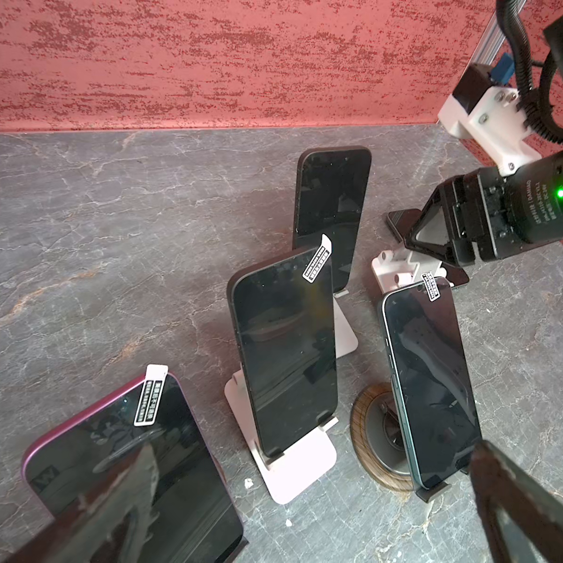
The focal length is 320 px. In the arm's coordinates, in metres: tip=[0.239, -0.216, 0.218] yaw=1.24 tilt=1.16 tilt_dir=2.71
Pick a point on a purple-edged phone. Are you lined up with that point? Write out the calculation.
Purple-edged phone: at (196, 528)
Where the gripper would land, going straight down: (251, 521)
Error right in the image ≈ -0.038 m
Error up in the image ≈ -0.007 m
Image right, in the arm's axes = (cos(yaw), sin(yaw)) = (cos(1.24), sin(1.24)) = (0.325, 0.946)
Image up, in the arm's axes = (-sin(yaw), cos(yaw)) = (-0.946, 0.325)
Move = error right × image right + error up × image up = -0.038 × (0.325, 0.946) + (-0.007) × (-0.946, 0.325) = (-0.006, -0.038) m
Target = tip + move = (0.239, -0.216) + (-0.006, -0.038) = (0.233, -0.254) m
Distance to move = √((-0.006)² + (-0.038)²) = 0.038 m
Lined up (within 0.02 m)? 0.038 ≥ 0.02, so no
